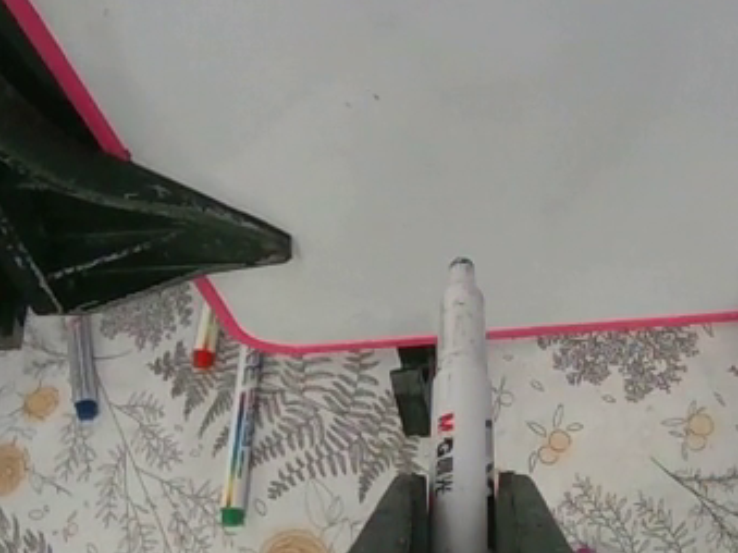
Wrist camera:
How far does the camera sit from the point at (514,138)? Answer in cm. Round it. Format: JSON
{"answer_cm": 29}
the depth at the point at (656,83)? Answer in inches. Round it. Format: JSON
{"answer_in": 11}
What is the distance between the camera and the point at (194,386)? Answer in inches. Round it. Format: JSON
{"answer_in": 19}
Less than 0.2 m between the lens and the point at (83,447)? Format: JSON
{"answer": false}
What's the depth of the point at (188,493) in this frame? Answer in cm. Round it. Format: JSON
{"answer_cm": 46}
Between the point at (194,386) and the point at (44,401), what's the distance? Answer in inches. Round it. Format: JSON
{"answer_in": 3}
